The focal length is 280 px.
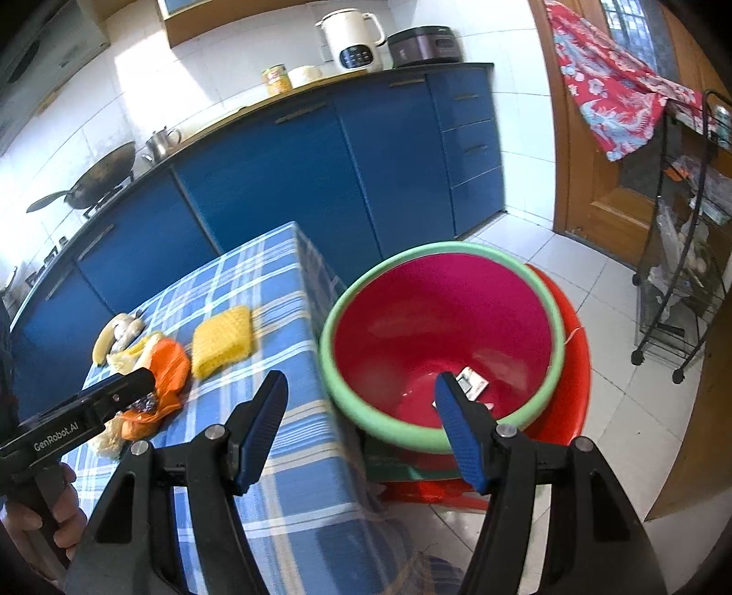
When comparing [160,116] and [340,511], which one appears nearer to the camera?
[340,511]

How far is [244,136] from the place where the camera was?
57.6 cm

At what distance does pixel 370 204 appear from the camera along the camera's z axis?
0.875 m

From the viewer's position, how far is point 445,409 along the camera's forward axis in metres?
0.102

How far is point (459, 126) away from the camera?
0.890 m

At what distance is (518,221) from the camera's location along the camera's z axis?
3.967 feet

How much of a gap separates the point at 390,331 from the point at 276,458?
248mm

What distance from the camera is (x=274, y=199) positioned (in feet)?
2.316

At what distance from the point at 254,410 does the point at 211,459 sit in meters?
0.027

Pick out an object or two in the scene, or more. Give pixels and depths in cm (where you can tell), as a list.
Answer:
- wire trolley (681, 256)
- small packet (471, 382): 43.4 cm
- wooden door (594, 174)
- red stool (573, 366): 22.1 cm

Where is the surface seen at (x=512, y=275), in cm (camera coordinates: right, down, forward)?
(17.3, -3.2, 29.3)

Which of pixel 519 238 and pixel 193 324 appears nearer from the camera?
pixel 193 324

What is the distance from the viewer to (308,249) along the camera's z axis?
0.497 meters

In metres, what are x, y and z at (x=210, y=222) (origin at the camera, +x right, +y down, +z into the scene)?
(-0.403, -0.212, 0.638)

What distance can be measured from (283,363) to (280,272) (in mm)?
160

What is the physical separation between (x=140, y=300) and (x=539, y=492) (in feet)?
3.788

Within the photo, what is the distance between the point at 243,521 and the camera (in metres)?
0.143

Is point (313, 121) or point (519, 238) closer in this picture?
point (313, 121)
